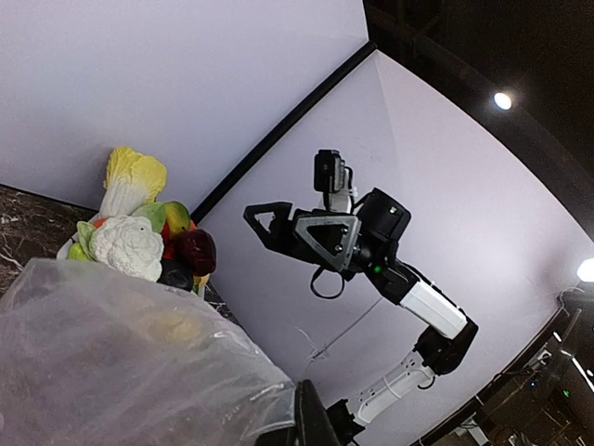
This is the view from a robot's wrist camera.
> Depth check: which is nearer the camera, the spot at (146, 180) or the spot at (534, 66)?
spot at (146, 180)
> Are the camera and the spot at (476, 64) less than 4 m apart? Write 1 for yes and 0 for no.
1
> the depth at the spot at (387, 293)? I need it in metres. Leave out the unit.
0.446
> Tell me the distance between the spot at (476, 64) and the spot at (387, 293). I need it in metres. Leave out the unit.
2.533
